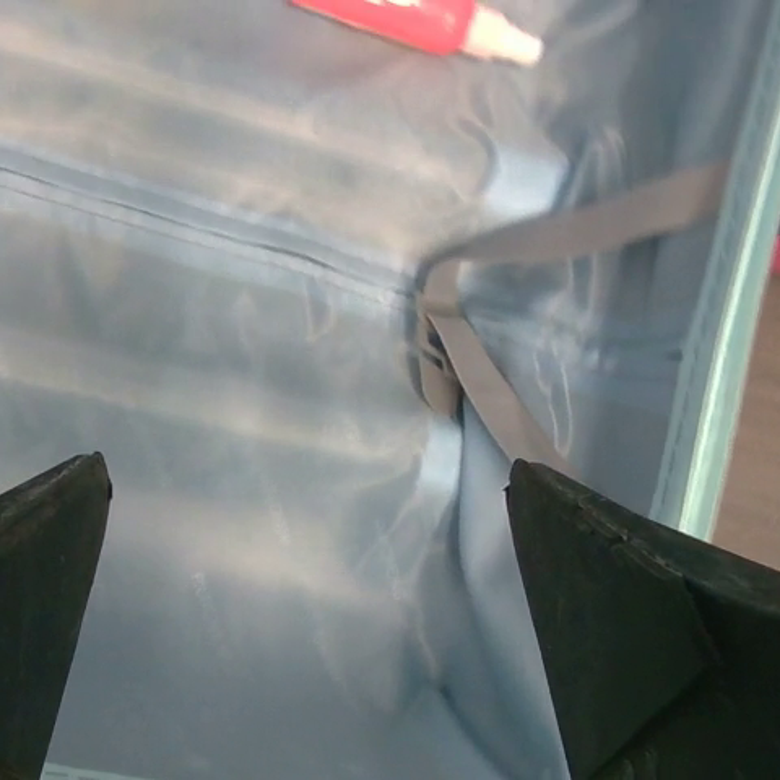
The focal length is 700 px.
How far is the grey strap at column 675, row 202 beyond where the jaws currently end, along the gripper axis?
16.1 cm
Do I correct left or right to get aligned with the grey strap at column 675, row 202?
right
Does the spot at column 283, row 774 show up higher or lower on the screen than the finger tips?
lower
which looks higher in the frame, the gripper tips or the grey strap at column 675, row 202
the grey strap at column 675, row 202
